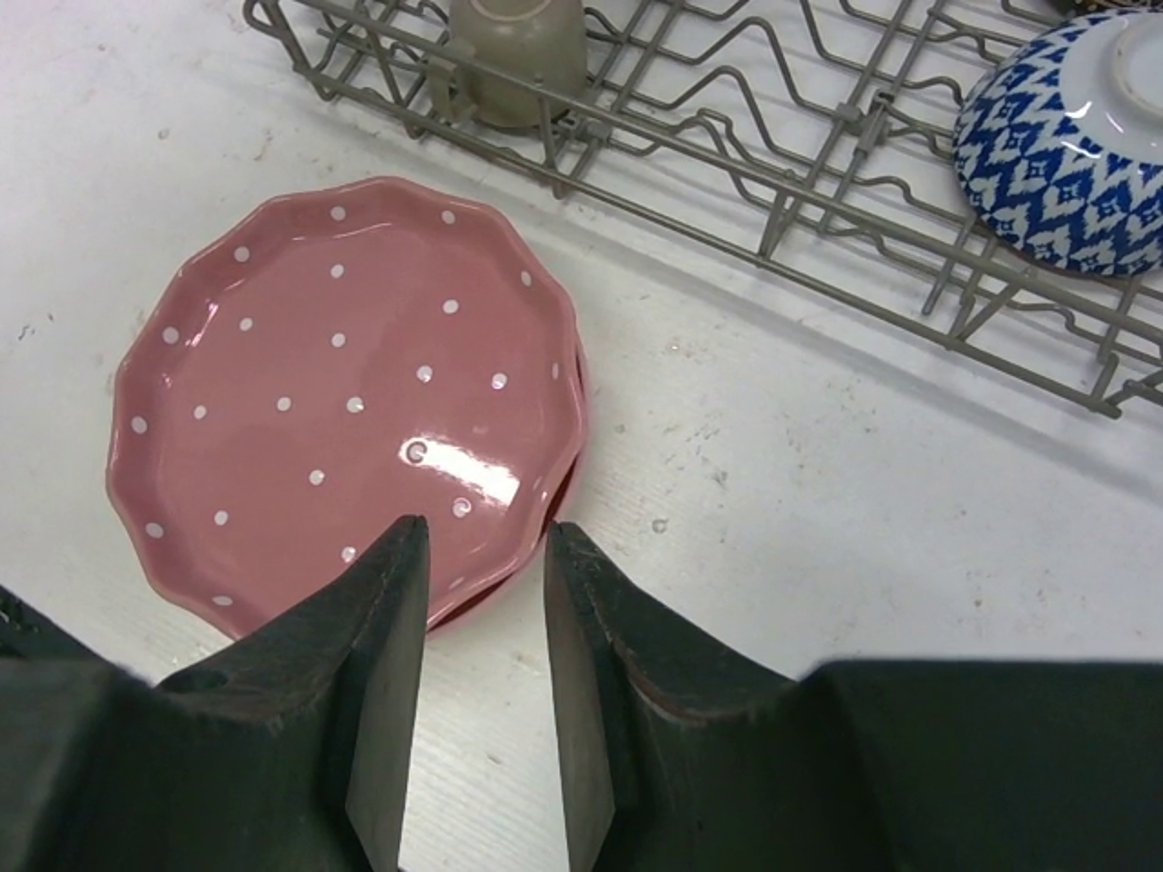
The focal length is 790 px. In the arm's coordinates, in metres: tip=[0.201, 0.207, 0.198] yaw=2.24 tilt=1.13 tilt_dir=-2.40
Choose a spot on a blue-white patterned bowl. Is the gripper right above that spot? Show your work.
Blue-white patterned bowl: at (1113, 126)
Going straight down, the gripper lands at: (558, 593)
Gap right in the image ~ 0.220 m
Gap up in the image ~ 0.170 m
Image right, in the arm's axes = (cos(yaw), sin(yaw)) = (cos(2.24), sin(2.24)) = (-0.620, 0.784)
Image up, in the arm's axes = (-sin(yaw), cos(yaw)) = (-0.784, -0.620)
Move = gap right * image right + gap up * image up = 0.220 * (-0.620, 0.784) + 0.170 * (-0.784, -0.620) = (-0.270, 0.067) m
Goal = tip + move = (0.201, 0.207) + (-0.270, 0.067) = (-0.069, 0.274) m
Length of the move = sqrt((-0.270)**2 + 0.067**2) = 0.278 m
Lined up (within 0.02 m)? 0.278 >= 0.02, so no
